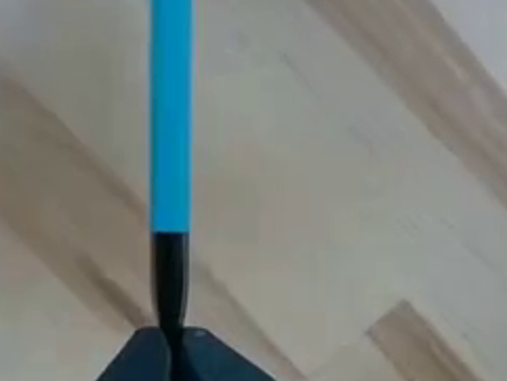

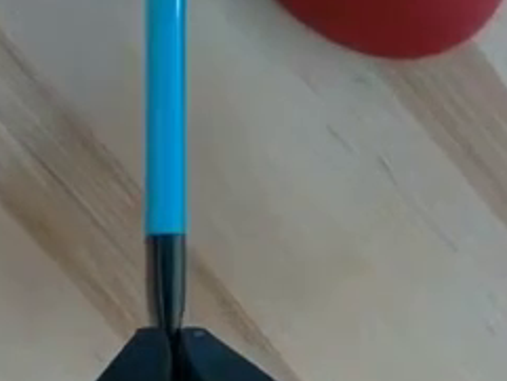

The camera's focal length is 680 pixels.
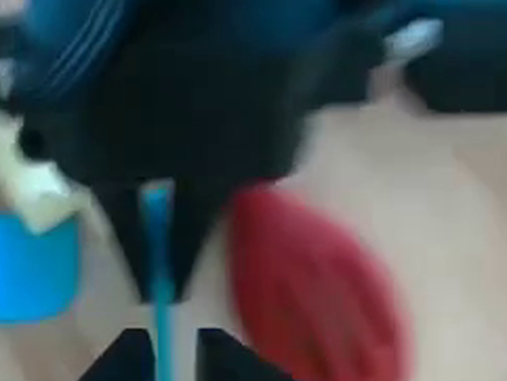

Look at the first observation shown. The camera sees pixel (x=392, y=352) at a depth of 0.16 m.
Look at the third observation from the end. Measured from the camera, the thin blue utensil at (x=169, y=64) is 0.11 m away.
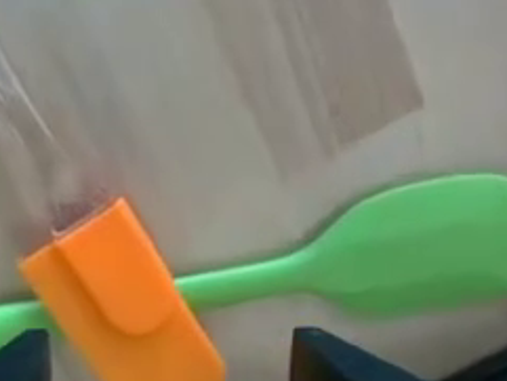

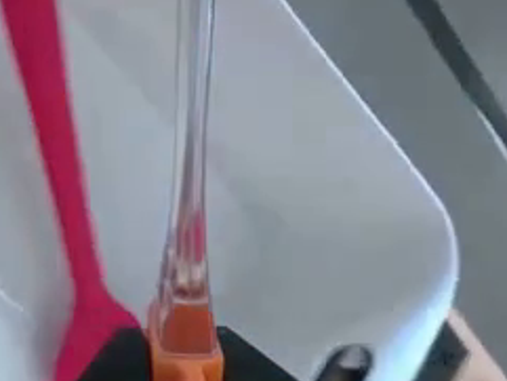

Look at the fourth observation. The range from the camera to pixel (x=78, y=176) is 0.17 m.
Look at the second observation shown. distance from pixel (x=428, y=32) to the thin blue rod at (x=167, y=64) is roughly 0.06 m
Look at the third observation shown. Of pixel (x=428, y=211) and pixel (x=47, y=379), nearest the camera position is pixel (x=47, y=379).
